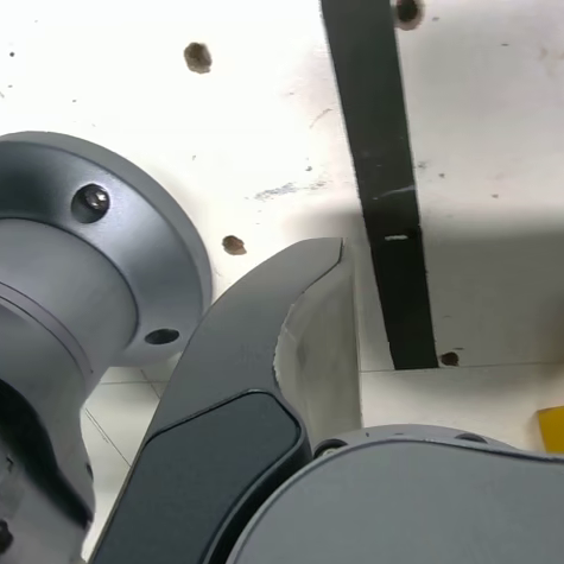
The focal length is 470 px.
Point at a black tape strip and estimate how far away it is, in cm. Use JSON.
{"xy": [357, 24], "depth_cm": 13.1}
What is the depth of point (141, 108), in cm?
15.1
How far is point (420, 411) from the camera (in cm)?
22.6
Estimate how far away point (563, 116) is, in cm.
14.0
